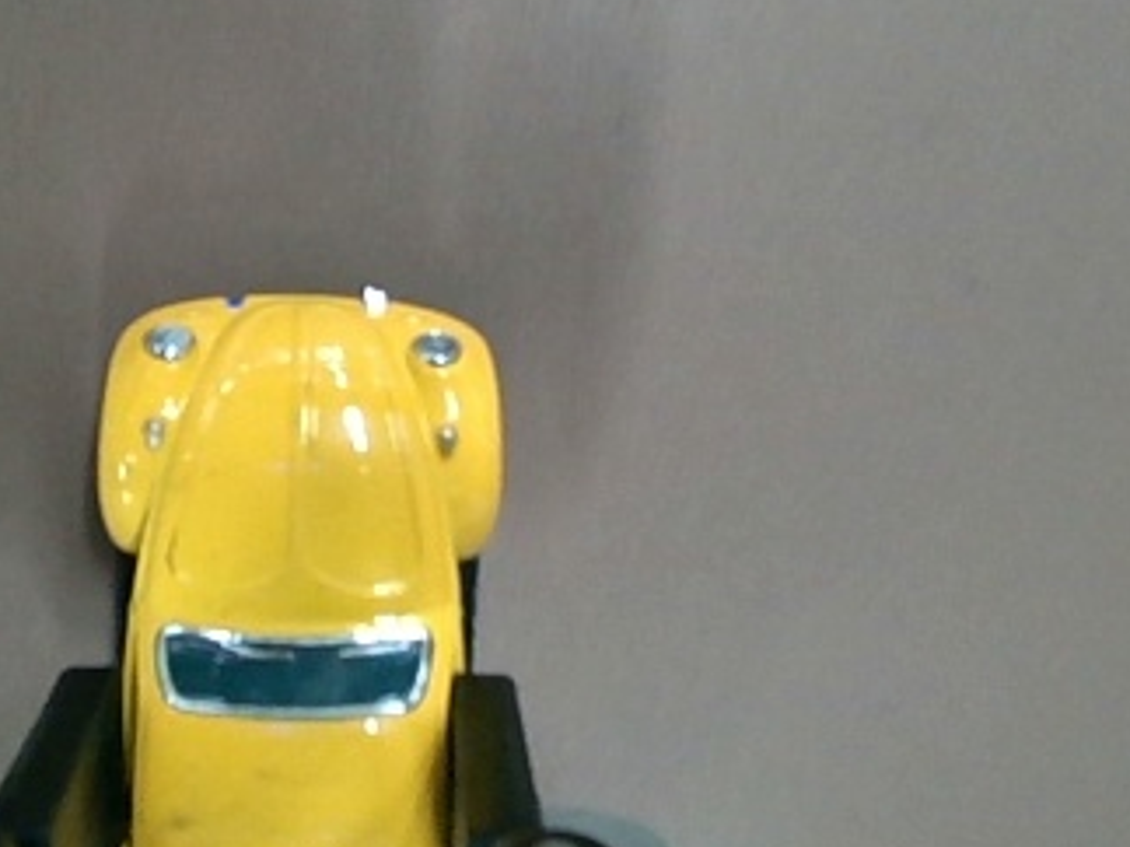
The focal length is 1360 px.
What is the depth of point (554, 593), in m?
0.181
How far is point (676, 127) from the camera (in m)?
0.176
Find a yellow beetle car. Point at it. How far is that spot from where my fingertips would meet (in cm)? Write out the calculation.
Where the fingertips would meet: pixel (293, 750), depth: about 16.4 cm
Yellow beetle car: pixel (299, 446), depth: about 14.5 cm
Ahead = object depth - fingertip depth = 14.5 - 16.4 = -1.9 cm
Right of the fingertips: about 0.2 cm
Down from the fingertips: about -4.0 cm
Distance = sqrt(ahead^2 + right^2 + down^2) = sqrt((-1.9)^2 + 0.2^2 + (-4.0)^2) = 4.4 cm
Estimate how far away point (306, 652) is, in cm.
14.1
